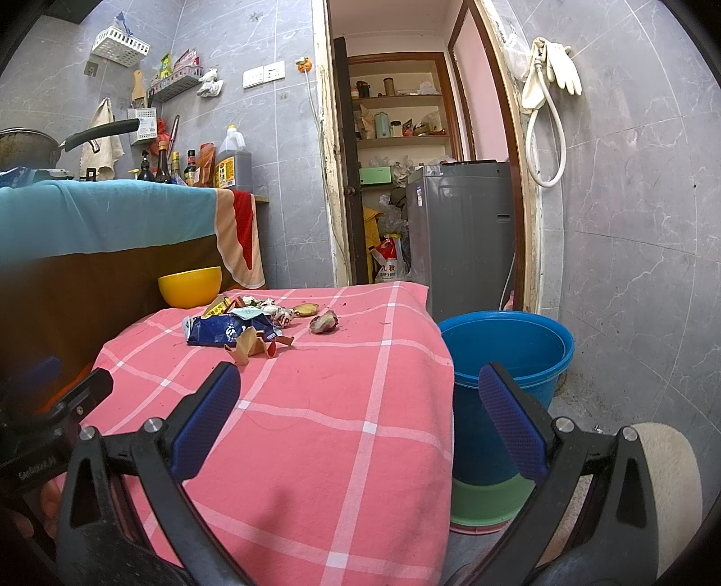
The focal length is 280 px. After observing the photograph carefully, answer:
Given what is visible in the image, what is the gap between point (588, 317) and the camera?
0.66 m

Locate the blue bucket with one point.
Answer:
(509, 361)

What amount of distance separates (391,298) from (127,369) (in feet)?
1.20

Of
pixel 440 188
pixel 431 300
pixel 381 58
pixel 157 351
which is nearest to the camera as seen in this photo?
pixel 157 351

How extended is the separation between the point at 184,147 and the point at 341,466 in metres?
1.19

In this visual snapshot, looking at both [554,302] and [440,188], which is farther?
[440,188]

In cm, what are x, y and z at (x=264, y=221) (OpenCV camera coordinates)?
(-31.4, -22.6, 90.0)

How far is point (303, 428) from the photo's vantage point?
17.4cm

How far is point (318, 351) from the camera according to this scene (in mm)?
266

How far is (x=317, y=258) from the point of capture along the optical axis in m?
0.92

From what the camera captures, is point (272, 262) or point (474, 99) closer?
point (272, 262)

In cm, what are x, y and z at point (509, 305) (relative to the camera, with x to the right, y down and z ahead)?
(73.5, 9.0, 117.4)

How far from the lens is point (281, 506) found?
0.12 meters

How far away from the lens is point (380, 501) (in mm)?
124

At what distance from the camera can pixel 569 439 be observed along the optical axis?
0.05m

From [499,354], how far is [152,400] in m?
0.58

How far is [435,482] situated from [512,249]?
1.30m

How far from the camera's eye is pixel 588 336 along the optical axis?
65.4 cm
